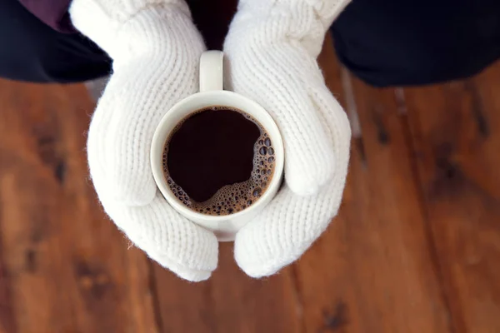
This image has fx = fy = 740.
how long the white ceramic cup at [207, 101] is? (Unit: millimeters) 120 millimeters
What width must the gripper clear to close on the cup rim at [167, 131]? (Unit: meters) 0.083 meters
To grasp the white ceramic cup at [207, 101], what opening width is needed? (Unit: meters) 0.083 meters
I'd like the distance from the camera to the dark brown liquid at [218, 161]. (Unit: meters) 0.509 meters
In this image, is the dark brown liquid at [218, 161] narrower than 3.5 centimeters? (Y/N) N
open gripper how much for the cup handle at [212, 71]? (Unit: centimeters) 1.4 centimeters
